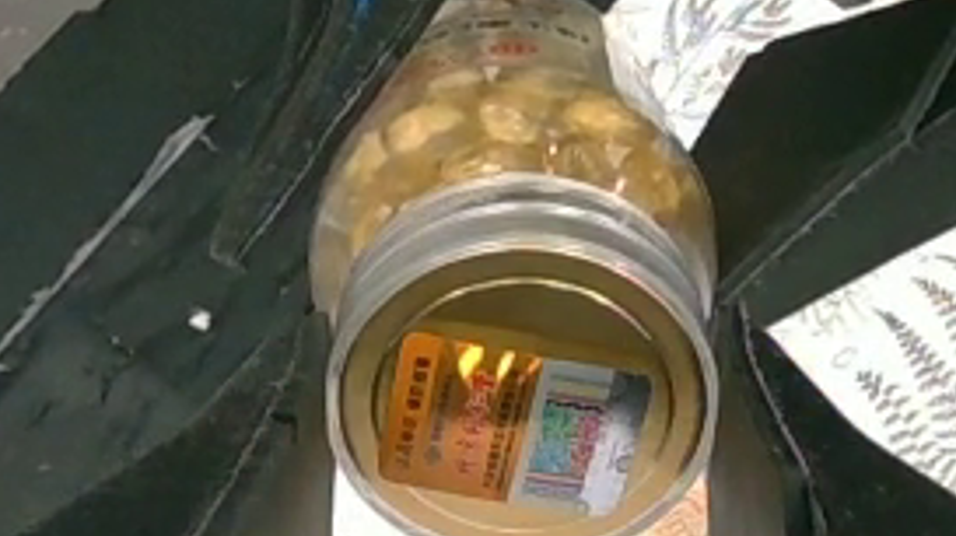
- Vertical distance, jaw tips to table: 26.4 cm
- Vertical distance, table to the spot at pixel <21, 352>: 0.0 cm
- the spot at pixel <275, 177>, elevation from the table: 23.8 cm
